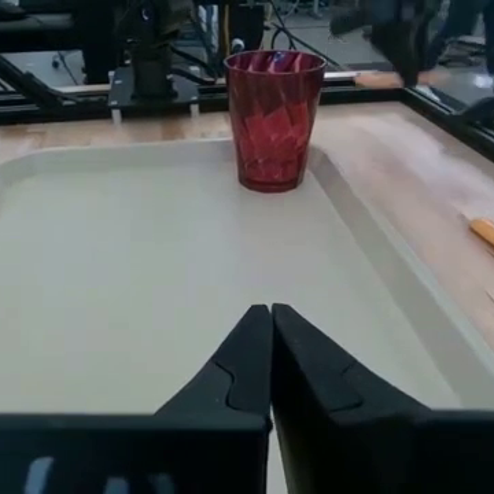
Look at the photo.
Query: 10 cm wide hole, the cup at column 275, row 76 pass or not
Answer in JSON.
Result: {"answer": true}
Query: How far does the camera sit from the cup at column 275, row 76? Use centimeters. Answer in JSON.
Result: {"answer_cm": 37.5}
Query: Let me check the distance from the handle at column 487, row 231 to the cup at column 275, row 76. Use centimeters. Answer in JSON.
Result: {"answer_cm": 21.5}
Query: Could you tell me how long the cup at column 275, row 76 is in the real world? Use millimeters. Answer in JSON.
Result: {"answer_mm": 131}
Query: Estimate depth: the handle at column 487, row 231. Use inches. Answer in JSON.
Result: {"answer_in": 14.3}
